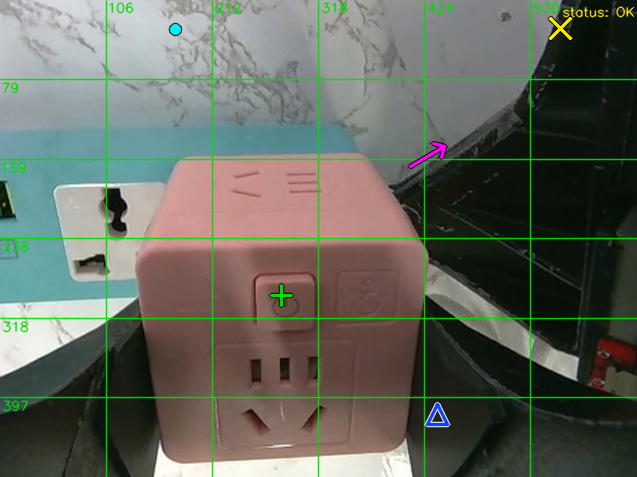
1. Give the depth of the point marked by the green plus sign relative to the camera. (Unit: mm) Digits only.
103
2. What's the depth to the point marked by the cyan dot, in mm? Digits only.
189
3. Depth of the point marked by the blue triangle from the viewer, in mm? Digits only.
103
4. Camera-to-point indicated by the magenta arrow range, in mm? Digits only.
193
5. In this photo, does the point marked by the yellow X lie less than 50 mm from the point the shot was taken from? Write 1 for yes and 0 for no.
0
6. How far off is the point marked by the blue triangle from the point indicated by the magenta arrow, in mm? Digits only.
115
